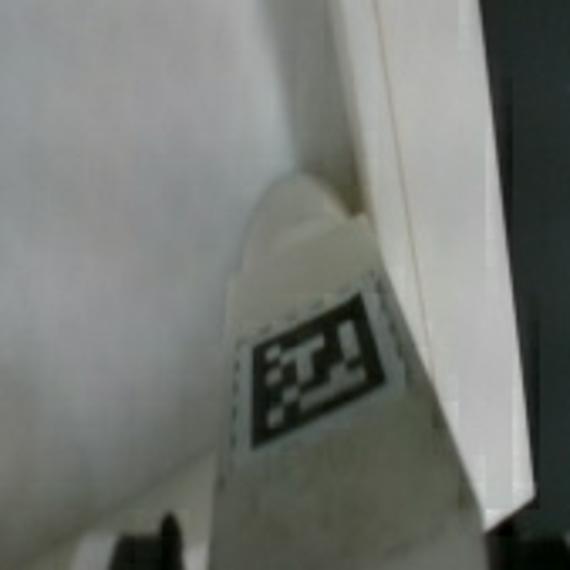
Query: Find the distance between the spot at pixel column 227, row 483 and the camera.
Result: roughly 0.077 meters
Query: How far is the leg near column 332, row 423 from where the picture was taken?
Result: roughly 0.078 meters
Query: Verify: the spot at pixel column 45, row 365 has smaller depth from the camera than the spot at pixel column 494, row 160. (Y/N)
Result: N
